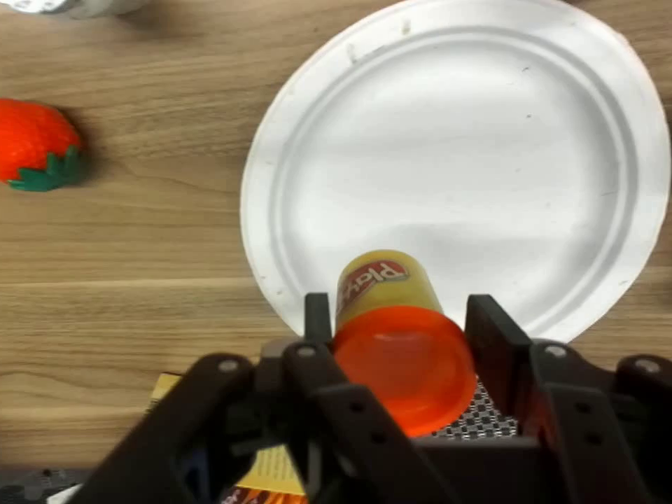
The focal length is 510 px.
> Please give distance of the yellow Play-Doh tub near x=383, y=279 from the white plate near x=472, y=147. Measure in cm.
12.6
> Pick the farther one: the white plate near x=472, y=147 or point x=127, y=391.
point x=127, y=391
> How far back from the lens is point x=575, y=148, in cm?
26.7
> distance from camera to the yellow Play-Doh tub near x=383, y=279, in cm?
18.0
> Is point x=101, y=260 more than 60 centimeters from where the picture was taken? (Y/N)
N
> depth of point x=127, y=199
Measure in cm.
28.8
> How do point x=149, y=147 and point x=21, y=387 compare, which is closer to the camera?
point x=149, y=147
